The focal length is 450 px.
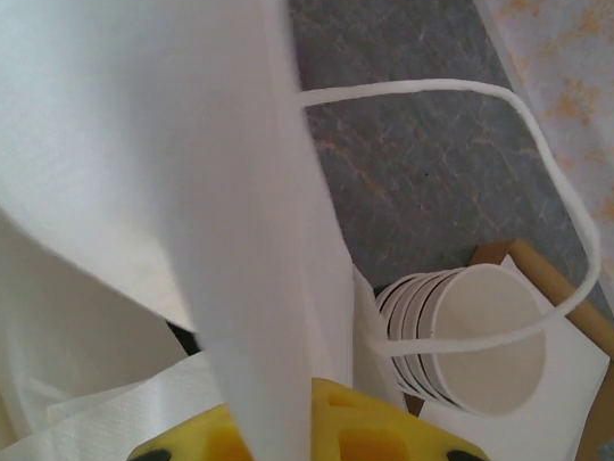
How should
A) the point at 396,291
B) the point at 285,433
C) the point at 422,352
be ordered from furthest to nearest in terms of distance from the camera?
the point at 396,291 → the point at 422,352 → the point at 285,433

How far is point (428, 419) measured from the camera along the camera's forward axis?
1.301ft

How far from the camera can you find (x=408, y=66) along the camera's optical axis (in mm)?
495

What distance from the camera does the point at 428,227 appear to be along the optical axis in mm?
471

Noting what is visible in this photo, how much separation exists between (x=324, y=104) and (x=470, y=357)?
11.39 inches

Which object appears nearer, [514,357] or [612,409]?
[514,357]

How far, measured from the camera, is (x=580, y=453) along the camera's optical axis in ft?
1.497

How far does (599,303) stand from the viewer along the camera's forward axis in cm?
55.0

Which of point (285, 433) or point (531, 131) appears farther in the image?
point (531, 131)

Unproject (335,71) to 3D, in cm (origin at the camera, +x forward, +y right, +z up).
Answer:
(45.9, 3.0, 16.4)

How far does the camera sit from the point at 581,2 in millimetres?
490

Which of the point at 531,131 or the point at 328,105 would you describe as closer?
the point at 328,105

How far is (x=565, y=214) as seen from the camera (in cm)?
55.0

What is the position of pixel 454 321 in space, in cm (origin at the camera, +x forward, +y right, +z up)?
(25.3, 8.4, -5.2)

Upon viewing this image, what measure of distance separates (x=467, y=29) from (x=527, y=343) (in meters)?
0.414

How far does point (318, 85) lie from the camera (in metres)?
0.449

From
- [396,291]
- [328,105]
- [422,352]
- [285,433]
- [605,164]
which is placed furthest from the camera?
[605,164]

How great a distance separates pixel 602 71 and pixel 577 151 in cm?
10.0

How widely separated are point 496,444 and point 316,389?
16.42 inches

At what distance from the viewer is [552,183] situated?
54.9 centimetres

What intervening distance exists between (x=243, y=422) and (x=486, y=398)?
0.736ft

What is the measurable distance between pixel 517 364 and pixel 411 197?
0.754ft

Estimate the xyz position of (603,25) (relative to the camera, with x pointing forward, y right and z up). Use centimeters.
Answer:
(48.0, 32.2, 22.2)
